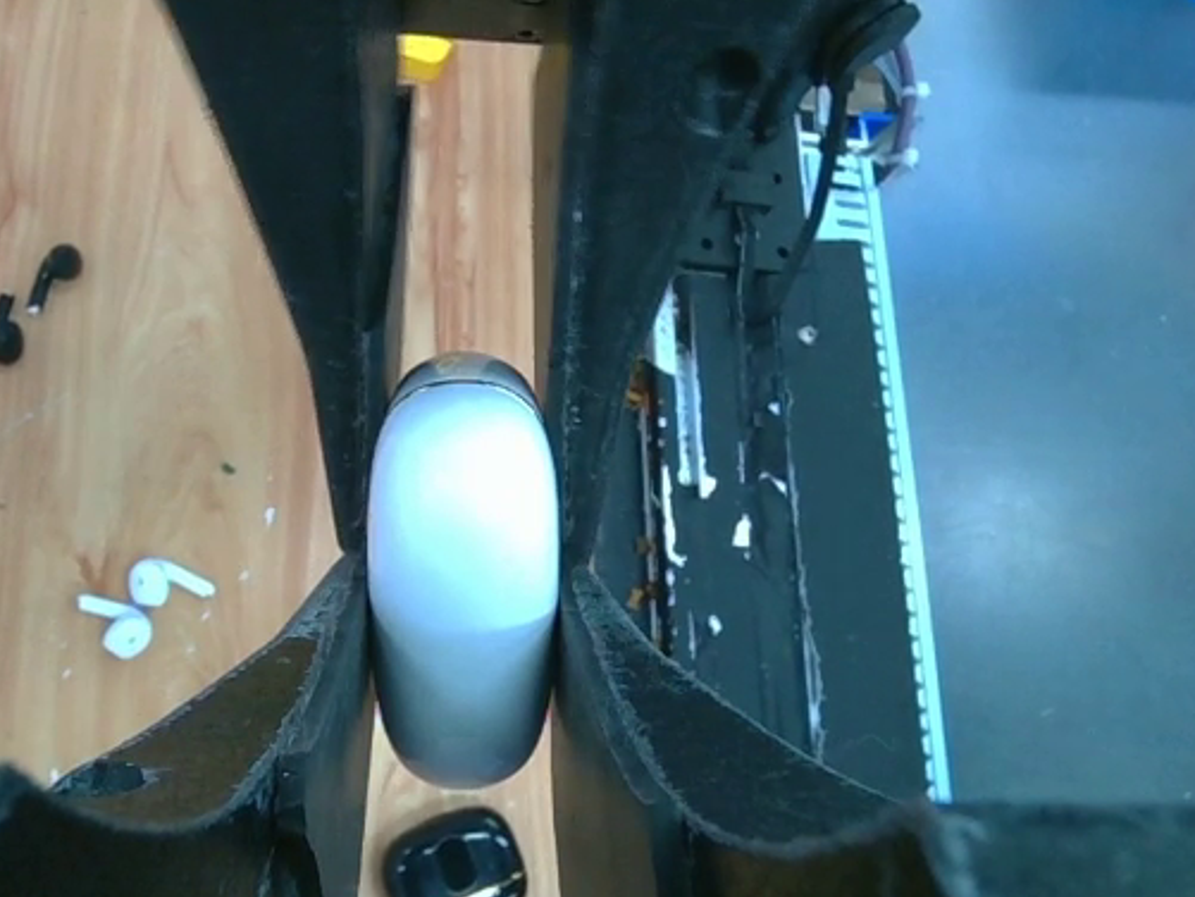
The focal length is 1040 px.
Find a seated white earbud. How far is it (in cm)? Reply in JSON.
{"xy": [151, 576], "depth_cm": 39.4}
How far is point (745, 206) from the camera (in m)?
0.496
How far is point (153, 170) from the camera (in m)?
0.445
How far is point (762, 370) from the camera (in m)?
0.487
